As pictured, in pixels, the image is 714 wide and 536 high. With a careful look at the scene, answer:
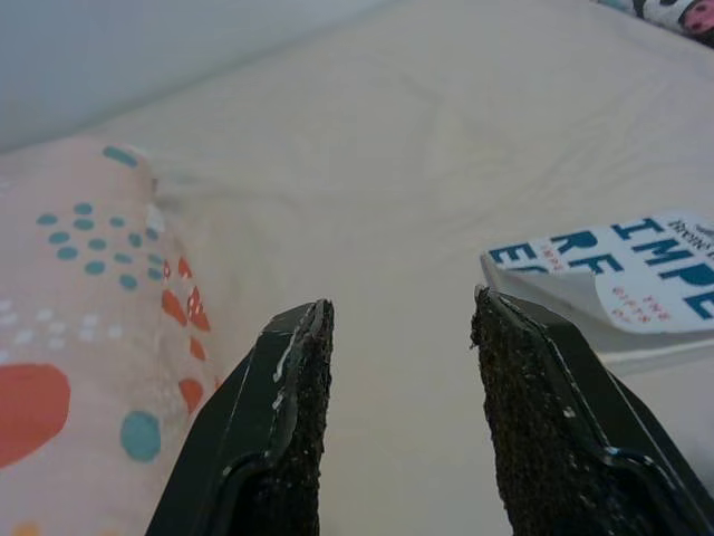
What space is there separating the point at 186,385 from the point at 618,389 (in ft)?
1.001

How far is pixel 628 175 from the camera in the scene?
1.537 feet

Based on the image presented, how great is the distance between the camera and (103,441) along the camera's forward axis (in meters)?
0.245

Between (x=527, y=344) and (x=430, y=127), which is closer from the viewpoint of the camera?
(x=527, y=344)

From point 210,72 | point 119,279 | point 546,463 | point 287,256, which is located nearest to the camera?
point 546,463

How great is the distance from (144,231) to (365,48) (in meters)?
0.568

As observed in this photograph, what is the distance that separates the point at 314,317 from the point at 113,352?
0.798 ft

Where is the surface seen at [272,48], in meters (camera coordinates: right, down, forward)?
(-0.166, -0.415, 0.853)

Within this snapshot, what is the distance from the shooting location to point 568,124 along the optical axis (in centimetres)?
54.3

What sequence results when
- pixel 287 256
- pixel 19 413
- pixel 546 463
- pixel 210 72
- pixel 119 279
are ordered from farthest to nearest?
pixel 210 72 > pixel 287 256 > pixel 119 279 > pixel 19 413 > pixel 546 463

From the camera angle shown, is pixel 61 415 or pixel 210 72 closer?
pixel 61 415

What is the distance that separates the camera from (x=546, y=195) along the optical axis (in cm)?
47.0

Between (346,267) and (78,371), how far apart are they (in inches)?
9.86

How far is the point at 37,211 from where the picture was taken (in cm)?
35.0

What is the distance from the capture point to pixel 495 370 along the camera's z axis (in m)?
0.097

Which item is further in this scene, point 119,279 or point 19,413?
point 119,279

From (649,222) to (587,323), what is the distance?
0.482 feet

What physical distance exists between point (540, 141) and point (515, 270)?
213 mm

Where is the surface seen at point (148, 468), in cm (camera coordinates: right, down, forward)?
(-11.7, 11.0, 25.1)

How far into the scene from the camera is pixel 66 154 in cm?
45.2

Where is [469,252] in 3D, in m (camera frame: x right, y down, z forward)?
(0.104, -0.015, 0.438)

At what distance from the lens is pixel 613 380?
0.219 feet

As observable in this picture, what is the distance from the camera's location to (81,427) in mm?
245
